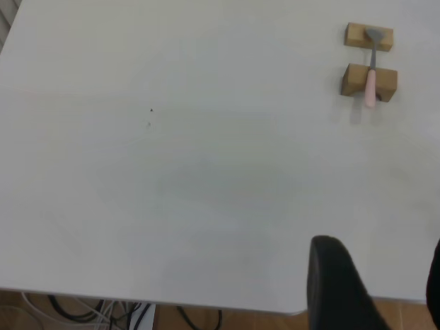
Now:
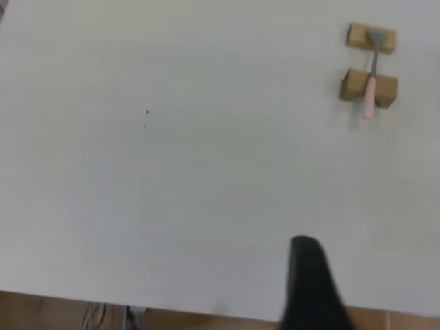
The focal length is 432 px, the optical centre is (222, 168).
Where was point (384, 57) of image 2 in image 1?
[382, 54]
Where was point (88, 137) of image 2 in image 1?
[91, 136]
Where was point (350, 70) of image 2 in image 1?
[350, 65]
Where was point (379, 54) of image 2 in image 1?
[377, 51]
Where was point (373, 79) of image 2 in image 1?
[373, 72]
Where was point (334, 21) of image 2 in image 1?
[331, 23]
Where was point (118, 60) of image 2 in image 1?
[121, 63]
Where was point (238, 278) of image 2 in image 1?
[245, 270]
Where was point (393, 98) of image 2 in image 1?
[394, 90]
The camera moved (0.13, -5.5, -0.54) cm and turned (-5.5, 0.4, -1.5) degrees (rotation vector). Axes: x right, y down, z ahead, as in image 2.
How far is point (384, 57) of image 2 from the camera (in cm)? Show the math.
Match in image 1: (382, 54)
Lens distortion: small
Without the rotation = (382, 54) rotated by (5.5, -0.4, 1.5) degrees = (387, 13)
Disparity in y = 13 - 57 = -44 px
Pixels from centre = 13 - 168 = -155 px
Depth = (focal length * move down - pixels from centre * move ahead) / disparity = (432 * (-5.5) - (-155) * (-0.54)) / (-44) = (-2376 - 83.7) / (-44) = -2459.7 / (-44) = 55.9 cm
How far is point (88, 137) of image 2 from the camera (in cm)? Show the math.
Match in image 1: (91, 136)
Lens distortion: small
Without the rotation = (91, 136) rotated by (5.5, -0.4, 1.5) degrees = (88, 90)
Disparity in y = 90 - 137 = -47 px
Pixels from centre = 90 - 168 = -78 px
Depth = (focal length * move down - pixels from centre * move ahead) / disparity = (432 * (-5.5) - (-78) * (-0.54)) / (-47) = (-2376 - 42.12) / (-47) = -2418.12 / (-47) = 51.4 cm
